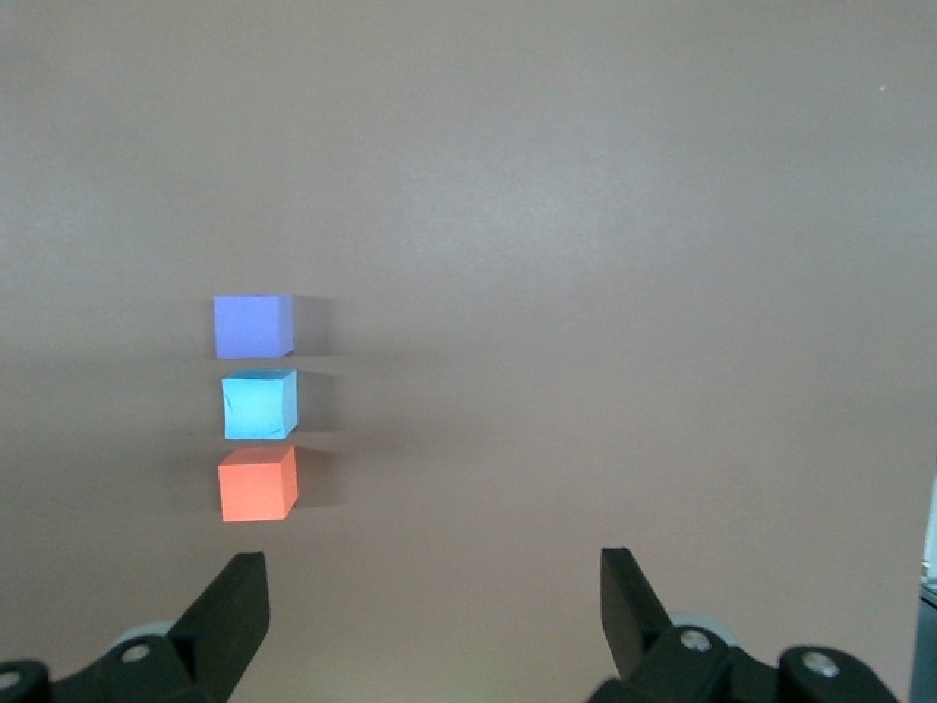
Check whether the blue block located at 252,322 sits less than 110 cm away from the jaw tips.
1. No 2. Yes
2
